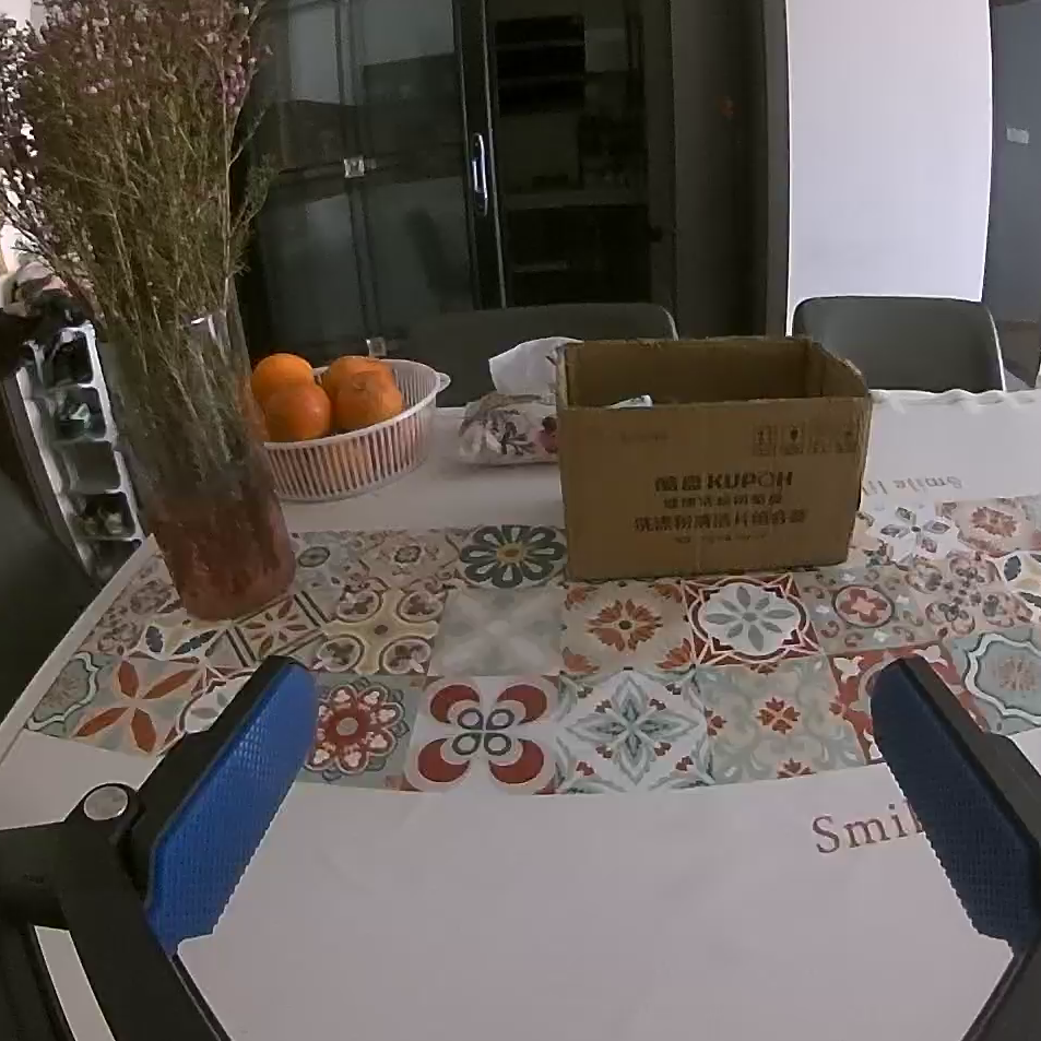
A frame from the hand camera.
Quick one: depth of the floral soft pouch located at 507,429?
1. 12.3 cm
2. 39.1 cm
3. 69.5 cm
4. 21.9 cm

3.

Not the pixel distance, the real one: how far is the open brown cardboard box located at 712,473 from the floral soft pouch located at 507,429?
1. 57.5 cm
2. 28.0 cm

2.

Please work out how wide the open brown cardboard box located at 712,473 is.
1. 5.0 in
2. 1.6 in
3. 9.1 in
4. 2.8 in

3.

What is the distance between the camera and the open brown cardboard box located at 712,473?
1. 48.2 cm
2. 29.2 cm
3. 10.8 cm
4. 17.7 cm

1.

